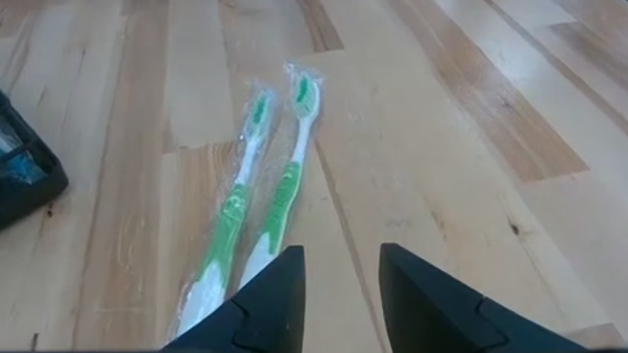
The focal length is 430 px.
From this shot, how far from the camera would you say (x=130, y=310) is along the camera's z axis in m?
0.18

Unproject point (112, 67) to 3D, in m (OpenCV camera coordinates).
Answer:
(-0.150, -0.081, 0.315)

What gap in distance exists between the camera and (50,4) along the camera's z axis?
0.40 m

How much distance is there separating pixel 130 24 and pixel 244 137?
19.7cm

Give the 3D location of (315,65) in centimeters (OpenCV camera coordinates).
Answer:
(0.1, -7.8, 30.1)

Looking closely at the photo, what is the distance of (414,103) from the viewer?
265 millimetres

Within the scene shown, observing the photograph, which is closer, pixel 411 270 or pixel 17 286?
pixel 411 270

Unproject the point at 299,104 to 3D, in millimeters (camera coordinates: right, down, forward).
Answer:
(-9, -42, 252)

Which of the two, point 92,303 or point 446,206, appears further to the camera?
point 446,206

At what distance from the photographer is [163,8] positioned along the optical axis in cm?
37.7

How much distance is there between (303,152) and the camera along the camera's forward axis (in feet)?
0.77

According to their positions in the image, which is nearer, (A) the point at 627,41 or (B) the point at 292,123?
(B) the point at 292,123

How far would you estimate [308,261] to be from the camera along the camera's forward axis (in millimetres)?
191

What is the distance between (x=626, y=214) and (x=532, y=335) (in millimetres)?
179

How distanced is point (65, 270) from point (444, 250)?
17.4 centimetres

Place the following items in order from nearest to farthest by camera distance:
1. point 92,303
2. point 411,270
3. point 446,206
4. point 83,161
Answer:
1. point 411,270
2. point 92,303
3. point 446,206
4. point 83,161

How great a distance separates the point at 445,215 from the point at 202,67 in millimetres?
201

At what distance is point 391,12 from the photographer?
34.9 centimetres

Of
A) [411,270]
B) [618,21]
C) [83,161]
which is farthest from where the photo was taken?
[618,21]

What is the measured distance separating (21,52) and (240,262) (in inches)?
11.39

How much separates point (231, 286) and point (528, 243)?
0.436 feet

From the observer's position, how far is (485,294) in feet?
0.58

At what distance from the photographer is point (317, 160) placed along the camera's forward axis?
0.772 ft
